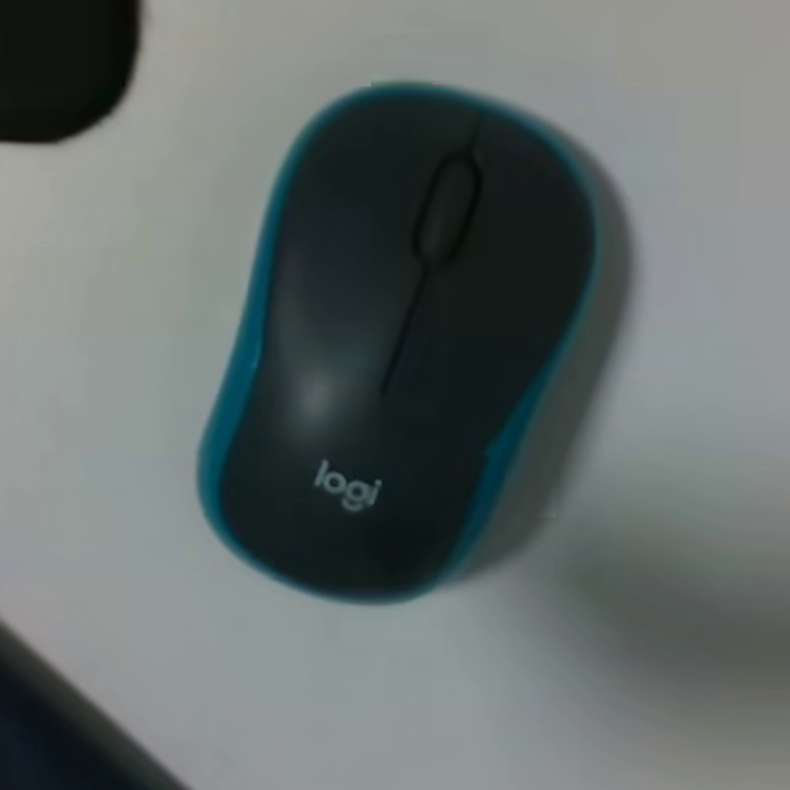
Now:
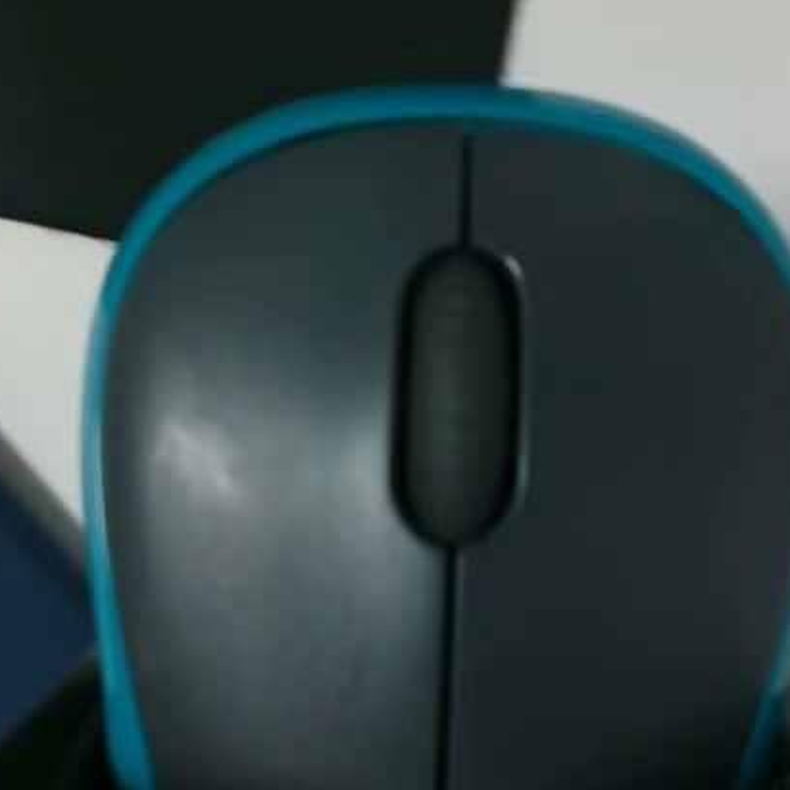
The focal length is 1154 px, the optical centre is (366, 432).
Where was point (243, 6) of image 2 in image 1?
out of view
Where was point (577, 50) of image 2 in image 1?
out of view
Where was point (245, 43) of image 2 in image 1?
out of view
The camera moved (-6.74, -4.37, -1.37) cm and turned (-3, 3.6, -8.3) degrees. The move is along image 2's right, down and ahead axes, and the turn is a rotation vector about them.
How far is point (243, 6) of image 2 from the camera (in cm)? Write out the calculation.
In image 1: out of view, so can't triangulate
Depth ≈ 19.4 cm
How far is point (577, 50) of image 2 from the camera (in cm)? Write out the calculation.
In image 1: out of view, so can't triangulate
Depth ≈ 20.1 cm
